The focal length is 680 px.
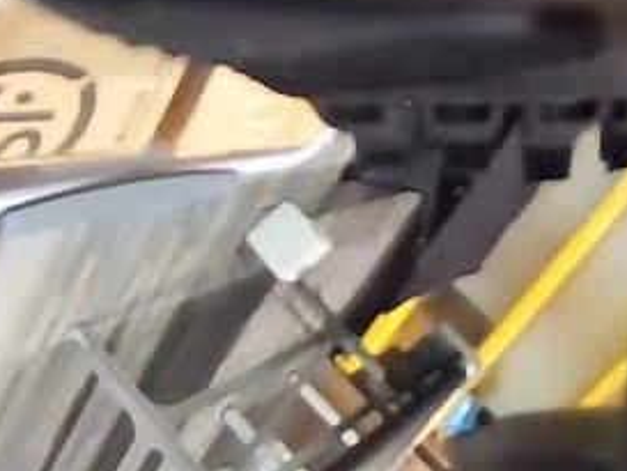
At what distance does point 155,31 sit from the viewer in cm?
6.1

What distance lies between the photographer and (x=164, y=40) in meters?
0.062

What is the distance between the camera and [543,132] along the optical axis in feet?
0.313

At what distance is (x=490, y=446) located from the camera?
0.180 metres

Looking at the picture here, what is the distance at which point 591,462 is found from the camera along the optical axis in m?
0.162

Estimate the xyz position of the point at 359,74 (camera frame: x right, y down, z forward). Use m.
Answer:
(0.004, -0.015, 0.064)

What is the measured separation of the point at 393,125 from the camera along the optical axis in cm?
9.0

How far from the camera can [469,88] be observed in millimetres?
68

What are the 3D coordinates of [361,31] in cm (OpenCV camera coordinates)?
(0.4, -1.6, 5.4)

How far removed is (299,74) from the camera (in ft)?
0.217

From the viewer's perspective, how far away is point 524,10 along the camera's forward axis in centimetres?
4.8
